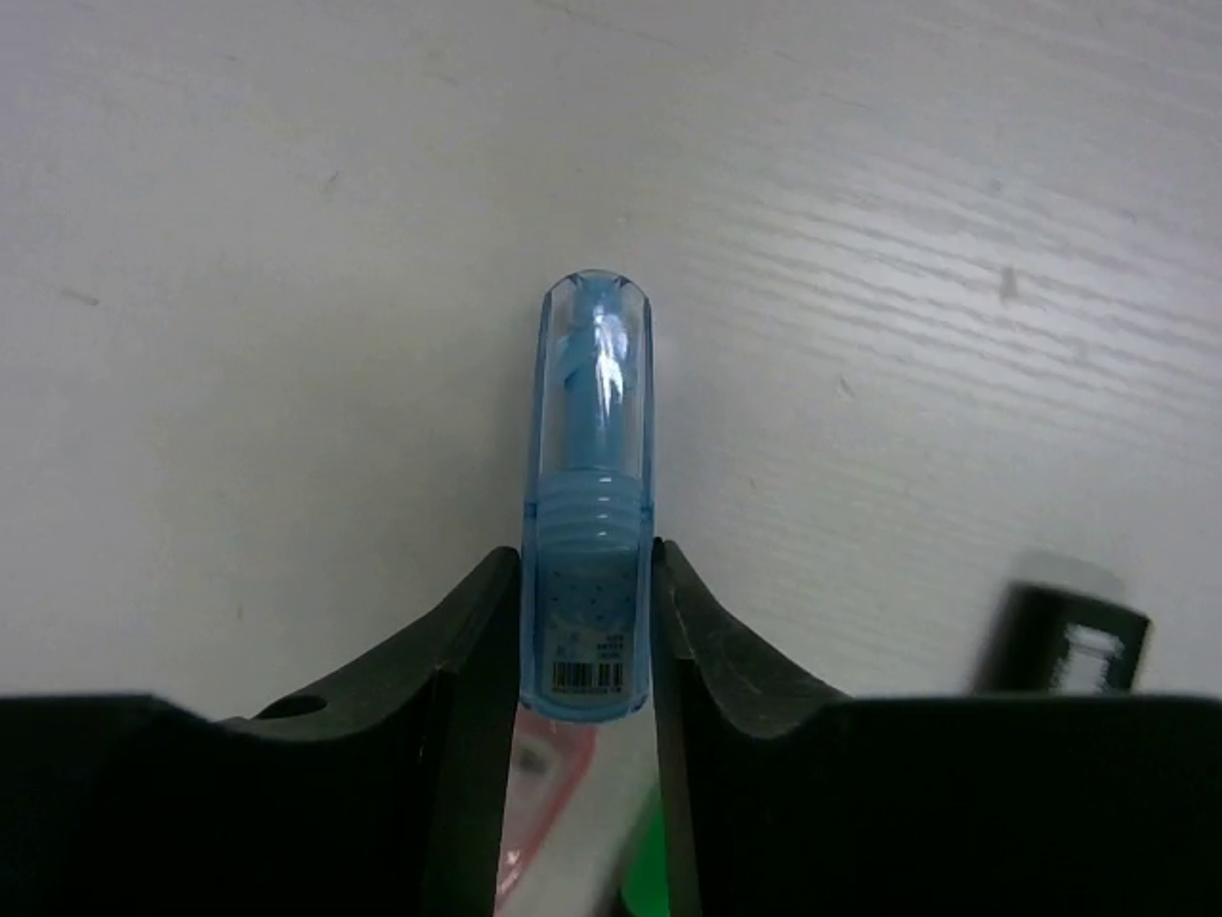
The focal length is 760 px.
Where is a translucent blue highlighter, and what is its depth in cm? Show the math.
Pixel: (587, 516)
Endpoints: (583, 721), (593, 272)
Size in pixels = sqrt((593 - 583)^2 + (721 - 272)^2) = 449 px
True size: about 8.0 cm
Distance from the camera = focal length * true size / size in pixels = 760 * 8.0 / 449 = 13.5 cm
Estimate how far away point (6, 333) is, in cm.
16.8
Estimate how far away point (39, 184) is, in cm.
16.3
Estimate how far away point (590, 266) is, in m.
0.155
